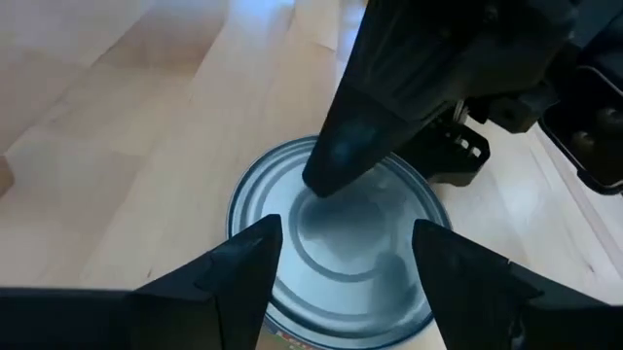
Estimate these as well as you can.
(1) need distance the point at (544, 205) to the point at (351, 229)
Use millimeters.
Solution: That's roughly 137 mm.
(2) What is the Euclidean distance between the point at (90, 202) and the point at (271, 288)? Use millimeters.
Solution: I get 62 mm.
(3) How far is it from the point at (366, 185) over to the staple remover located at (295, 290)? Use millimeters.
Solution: I can't answer that: there isn't a staple remover in the photo.
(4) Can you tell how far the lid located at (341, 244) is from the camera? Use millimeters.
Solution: Roughly 115 mm.
